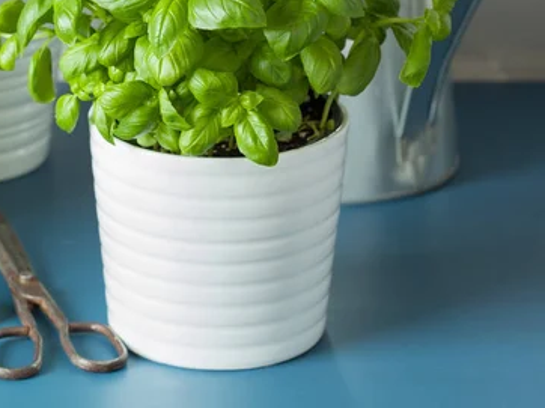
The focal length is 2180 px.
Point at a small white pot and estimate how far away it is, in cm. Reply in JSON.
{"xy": [217, 250], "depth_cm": 105.2}
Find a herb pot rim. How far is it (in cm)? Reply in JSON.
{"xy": [235, 158], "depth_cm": 103.6}
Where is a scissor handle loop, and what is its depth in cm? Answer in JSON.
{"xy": [89, 362], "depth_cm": 107.6}
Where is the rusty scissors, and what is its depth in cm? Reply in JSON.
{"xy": [32, 298], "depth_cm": 113.1}
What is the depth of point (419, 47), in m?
1.051
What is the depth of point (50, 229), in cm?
125.1
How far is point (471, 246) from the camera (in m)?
1.221
